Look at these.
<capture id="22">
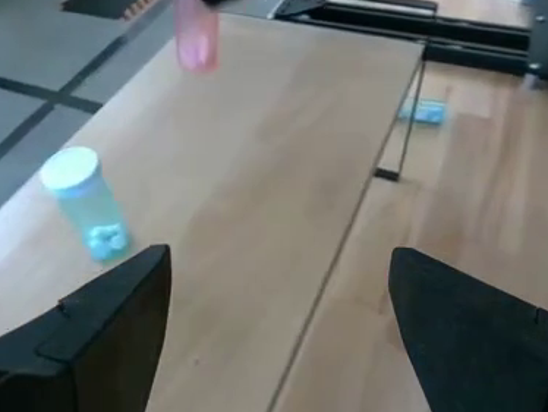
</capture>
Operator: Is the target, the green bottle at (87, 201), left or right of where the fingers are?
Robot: Left
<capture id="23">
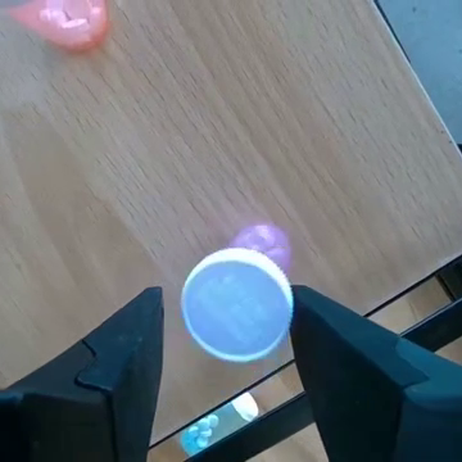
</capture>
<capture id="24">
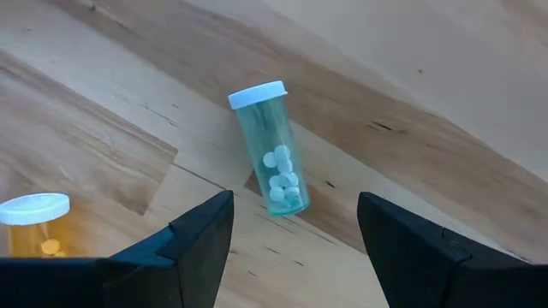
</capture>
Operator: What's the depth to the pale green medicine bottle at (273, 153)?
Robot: ~14.2 cm
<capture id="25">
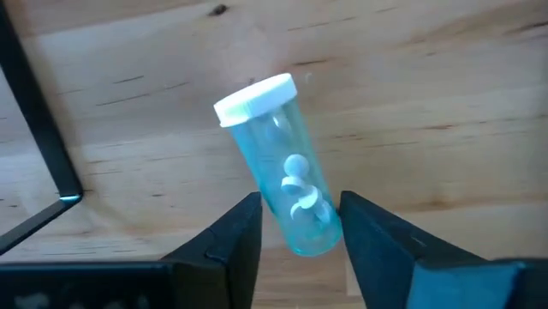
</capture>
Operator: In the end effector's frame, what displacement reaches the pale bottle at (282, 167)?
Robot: 0.9 cm left, then 1.9 cm up, then 1.0 cm back
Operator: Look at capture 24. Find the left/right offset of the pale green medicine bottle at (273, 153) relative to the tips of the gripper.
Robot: 1.1 cm left
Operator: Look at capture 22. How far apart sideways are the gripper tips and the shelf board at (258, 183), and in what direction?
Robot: 0.4 cm left
